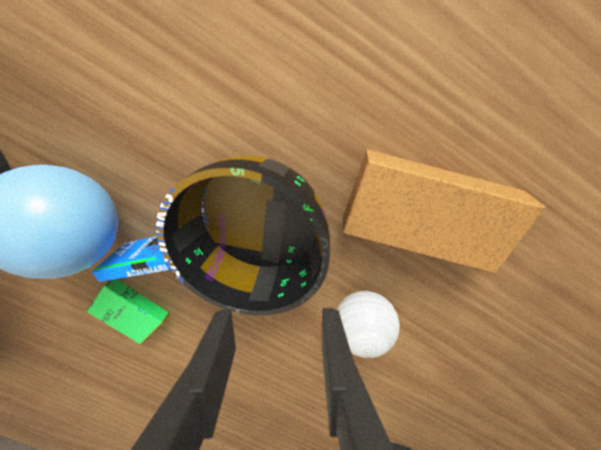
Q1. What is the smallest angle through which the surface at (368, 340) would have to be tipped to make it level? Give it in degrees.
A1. Roughly 19 degrees

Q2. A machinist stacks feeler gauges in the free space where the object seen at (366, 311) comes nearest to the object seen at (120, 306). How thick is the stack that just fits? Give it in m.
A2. Roughly 0.144 m

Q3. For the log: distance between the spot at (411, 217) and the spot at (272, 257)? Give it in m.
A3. Roughly 0.096 m

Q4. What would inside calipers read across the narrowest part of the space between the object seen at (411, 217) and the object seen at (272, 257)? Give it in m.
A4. Roughly 0.007 m

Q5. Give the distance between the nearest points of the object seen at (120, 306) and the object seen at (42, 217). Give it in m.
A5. Roughly 0.041 m

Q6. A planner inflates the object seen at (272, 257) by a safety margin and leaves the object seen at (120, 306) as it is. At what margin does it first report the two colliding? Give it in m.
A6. Roughly 0.087 m

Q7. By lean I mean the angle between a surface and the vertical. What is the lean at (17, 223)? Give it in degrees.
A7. Roughly 53 degrees

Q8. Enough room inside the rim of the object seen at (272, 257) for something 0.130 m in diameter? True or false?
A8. False

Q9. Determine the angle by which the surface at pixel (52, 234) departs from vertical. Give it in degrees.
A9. Roughly 40 degrees

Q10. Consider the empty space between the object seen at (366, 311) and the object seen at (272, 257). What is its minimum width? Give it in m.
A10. Roughly 0.030 m

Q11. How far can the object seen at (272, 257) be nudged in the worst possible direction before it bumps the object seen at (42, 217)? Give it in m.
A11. Roughly 0.037 m

